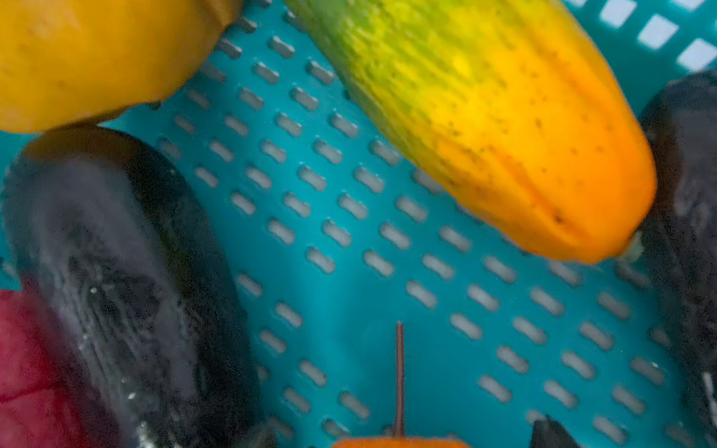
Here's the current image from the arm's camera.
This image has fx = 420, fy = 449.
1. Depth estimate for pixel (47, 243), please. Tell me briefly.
Depth: 10.2 centimeters.
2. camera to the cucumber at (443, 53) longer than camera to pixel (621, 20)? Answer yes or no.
No.
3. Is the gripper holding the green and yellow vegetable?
no, it isn't
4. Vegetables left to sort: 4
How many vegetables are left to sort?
4 vegetables
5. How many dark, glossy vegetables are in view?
two
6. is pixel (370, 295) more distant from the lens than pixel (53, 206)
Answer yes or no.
Yes.
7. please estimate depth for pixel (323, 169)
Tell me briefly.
Its depth is about 13.0 centimeters.
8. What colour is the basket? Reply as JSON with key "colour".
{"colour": "teal"}
